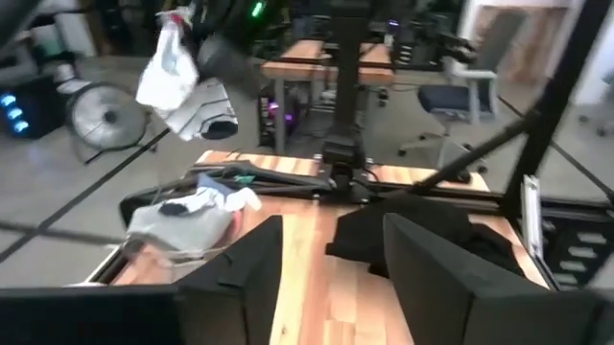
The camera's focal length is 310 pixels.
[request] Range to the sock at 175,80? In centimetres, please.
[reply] about 29.2 cm
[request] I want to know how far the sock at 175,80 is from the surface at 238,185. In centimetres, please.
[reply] about 46.6 cm
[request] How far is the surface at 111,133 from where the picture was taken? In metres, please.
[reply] about 2.564 m
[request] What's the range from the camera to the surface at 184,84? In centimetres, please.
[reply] about 29.5 cm
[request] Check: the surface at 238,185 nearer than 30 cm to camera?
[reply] no
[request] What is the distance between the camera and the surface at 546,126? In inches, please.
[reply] about 22.2 in
